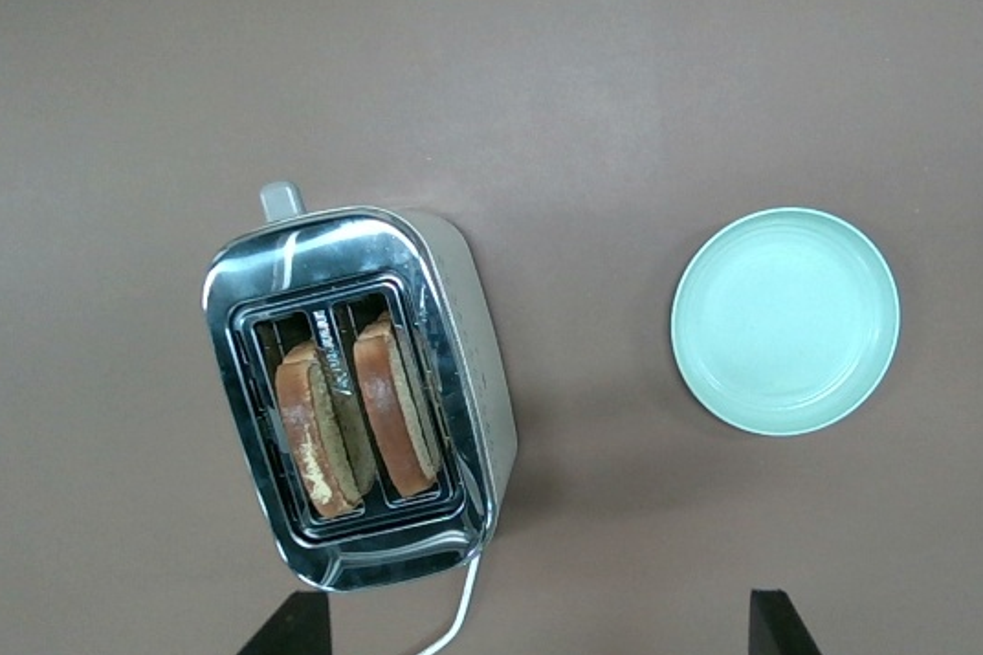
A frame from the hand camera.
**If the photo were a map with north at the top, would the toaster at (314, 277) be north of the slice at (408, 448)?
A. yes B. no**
A

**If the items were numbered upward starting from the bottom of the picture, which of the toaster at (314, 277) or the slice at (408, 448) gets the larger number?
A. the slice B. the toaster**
B

